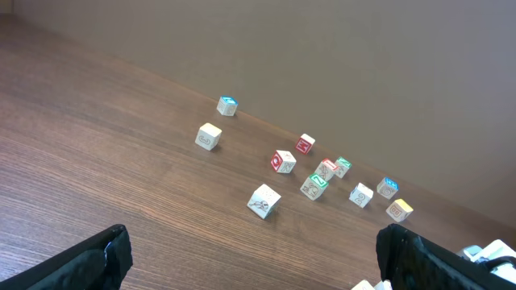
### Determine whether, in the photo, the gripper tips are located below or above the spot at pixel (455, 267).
above

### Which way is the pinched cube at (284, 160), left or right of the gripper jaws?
right

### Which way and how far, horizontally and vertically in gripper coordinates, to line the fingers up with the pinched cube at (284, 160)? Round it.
right by 4 cm, down by 15 cm

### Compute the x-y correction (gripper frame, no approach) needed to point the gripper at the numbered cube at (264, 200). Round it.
right by 1 cm, down by 14 cm

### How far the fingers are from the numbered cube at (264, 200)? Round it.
25 cm

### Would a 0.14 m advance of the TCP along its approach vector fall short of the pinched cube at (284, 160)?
yes

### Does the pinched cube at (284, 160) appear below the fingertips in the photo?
no

